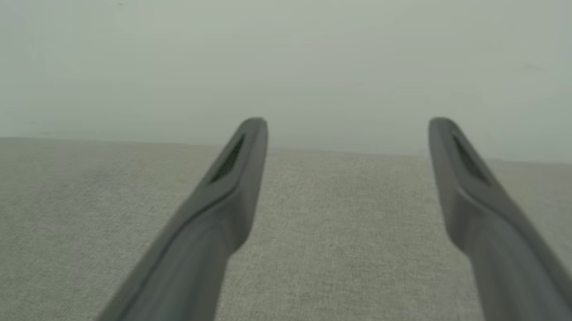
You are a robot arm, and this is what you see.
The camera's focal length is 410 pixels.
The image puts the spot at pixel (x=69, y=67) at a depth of 77 centimetres.
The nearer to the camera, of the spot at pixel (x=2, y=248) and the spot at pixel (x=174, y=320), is the spot at pixel (x=174, y=320).
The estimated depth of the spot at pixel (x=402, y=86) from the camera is 60 centimetres.
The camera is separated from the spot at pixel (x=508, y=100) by 56 centimetres.
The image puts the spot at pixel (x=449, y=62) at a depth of 56 centimetres.
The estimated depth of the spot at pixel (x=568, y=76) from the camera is 52 centimetres.
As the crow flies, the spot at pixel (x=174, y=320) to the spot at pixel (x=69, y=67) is 82 centimetres.
